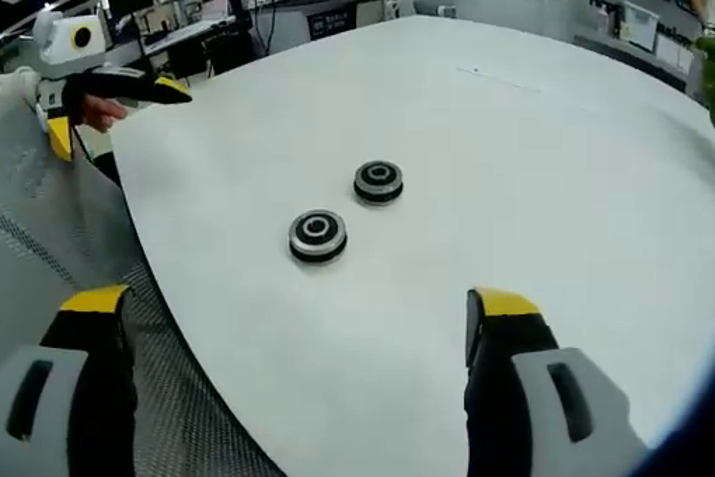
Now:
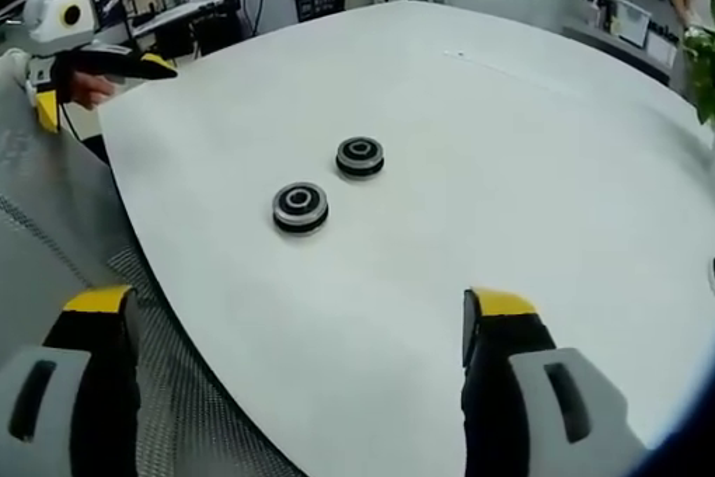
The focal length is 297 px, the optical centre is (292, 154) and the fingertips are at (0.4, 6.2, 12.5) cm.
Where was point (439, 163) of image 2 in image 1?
[458, 184]
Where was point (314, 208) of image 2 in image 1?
[332, 237]
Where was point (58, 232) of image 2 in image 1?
[67, 257]
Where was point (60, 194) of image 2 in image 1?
[71, 219]
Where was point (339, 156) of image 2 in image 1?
[358, 181]
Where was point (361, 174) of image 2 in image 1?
[379, 200]
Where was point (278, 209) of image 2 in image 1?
[295, 238]
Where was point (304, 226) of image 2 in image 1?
[322, 256]
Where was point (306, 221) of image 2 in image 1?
[324, 250]
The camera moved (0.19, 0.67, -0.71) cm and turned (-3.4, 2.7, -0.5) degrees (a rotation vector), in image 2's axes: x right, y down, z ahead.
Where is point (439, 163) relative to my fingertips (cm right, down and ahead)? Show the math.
In image 1: (458, 184)
Lens distortion: too large to triangulate
Estimated depth ≈ 25.7 cm
Right of the camera ≈ 13.9 cm
Down from the camera ≈ 0.9 cm
Offset = (right, down, depth) - fingertips = (13.9, 0.9, 25.7) - (0.4, 6.2, 12.5) = (13.5, -5.3, 13.2) cm
Between the fingers? no
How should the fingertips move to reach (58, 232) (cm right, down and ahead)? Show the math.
In image 1: (67, 257)
Lens distortion: too large to triangulate
Estimated depth ≈ 18.7 cm
Right of the camera ≈ -19.9 cm
Down from the camera ≈ 6.6 cm
Offset = (right, down, depth) - fingertips = (-19.9, 6.6, 18.7) - (0.4, 6.2, 12.5) = (-20.3, 0.4, 6.2) cm
Between the fingers? no
